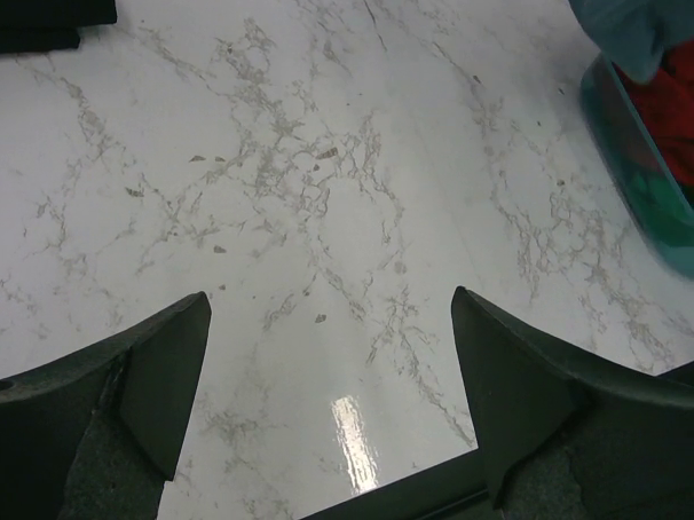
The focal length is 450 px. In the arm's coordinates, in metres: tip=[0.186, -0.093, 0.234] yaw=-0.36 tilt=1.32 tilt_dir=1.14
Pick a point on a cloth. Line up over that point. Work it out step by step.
Cloth: at (15, 10)
Going straight down, the gripper lands at: (257, 389)
Error right in the image ≈ -0.223 m
Error up in the image ≈ 0.285 m
Image right, in the arm's axes = (cos(yaw), sin(yaw)) = (cos(-0.36), sin(-0.36)) = (0.936, -0.352)
Image up, in the arm's axes = (-sin(yaw), cos(yaw)) = (0.352, 0.936)
Move = error right · image right + error up · image up = -0.223 · (0.936, -0.352) + 0.285 · (0.352, 0.936) = (-0.108, 0.345) m
Goal = tip + move = (0.186, -0.093) + (-0.108, 0.345) = (0.078, 0.252) m
Length of the move = √((-0.108)² + 0.345²) = 0.362 m
Lined up before moving (within 0.02 m)? 0.362 ≥ 0.02, so no
